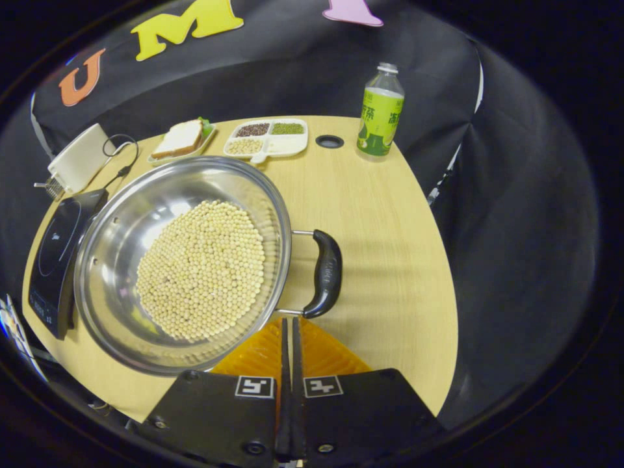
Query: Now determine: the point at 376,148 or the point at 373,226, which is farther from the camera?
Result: the point at 376,148
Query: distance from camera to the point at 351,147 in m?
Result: around 0.37 m
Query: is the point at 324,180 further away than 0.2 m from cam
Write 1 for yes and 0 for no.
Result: 1
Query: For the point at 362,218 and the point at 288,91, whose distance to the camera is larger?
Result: the point at 288,91
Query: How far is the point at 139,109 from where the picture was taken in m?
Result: around 0.40 m
